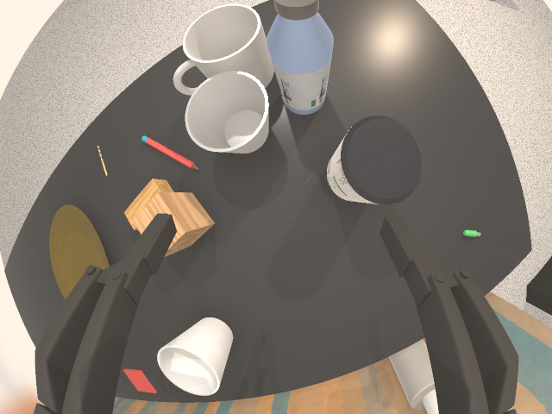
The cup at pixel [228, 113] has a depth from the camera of 10.6 in.
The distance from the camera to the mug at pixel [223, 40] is 9.5 in.
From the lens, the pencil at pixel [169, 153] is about 11.3 in away.
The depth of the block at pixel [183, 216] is 9.0 in.
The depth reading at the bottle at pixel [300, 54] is 5.6 in.
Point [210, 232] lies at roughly 11.5 in from the camera.
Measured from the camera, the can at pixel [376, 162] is 5.7 in away.
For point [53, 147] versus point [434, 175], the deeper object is point [53, 147].
